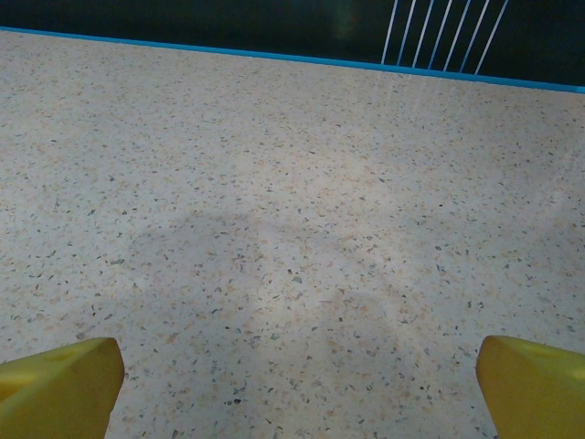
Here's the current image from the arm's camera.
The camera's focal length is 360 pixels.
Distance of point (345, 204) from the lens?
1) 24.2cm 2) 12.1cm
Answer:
1)
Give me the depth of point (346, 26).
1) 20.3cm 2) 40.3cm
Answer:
2)
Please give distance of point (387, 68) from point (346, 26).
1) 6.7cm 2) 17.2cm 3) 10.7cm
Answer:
1)
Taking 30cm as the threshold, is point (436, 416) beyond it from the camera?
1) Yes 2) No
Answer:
2)
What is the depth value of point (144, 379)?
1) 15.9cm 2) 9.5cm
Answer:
1)
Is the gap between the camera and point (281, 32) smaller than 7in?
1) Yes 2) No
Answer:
2)
